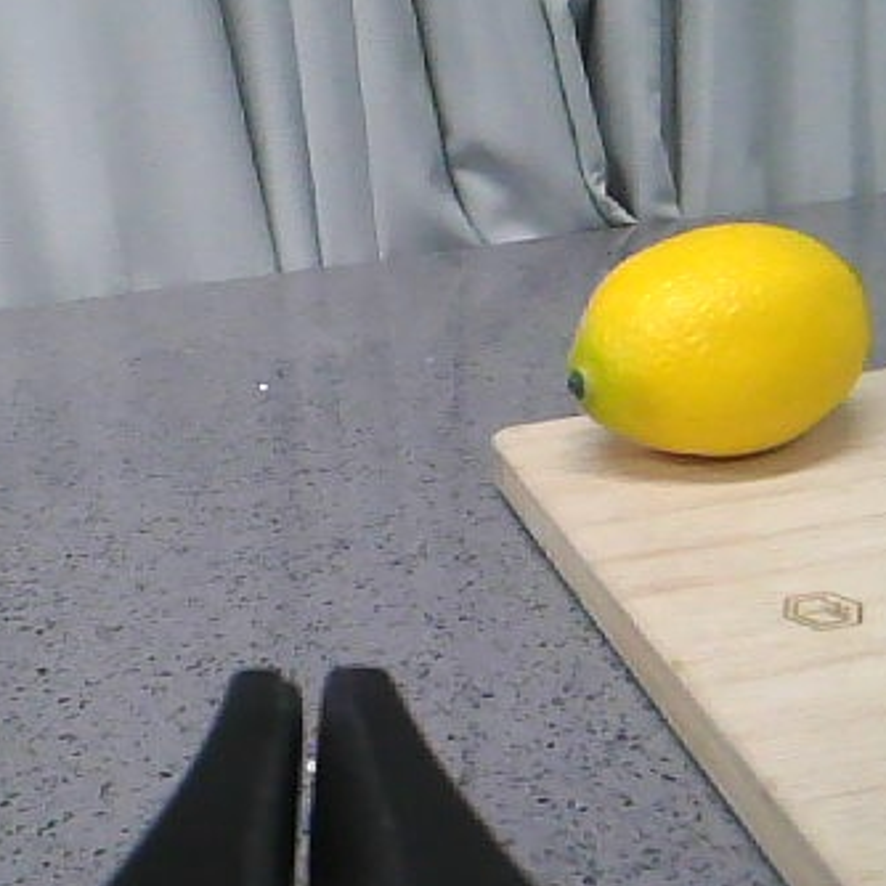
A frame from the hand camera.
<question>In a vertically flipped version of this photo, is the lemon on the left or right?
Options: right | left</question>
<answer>right</answer>
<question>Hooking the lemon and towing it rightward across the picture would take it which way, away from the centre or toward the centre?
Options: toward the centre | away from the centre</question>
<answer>away from the centre</answer>
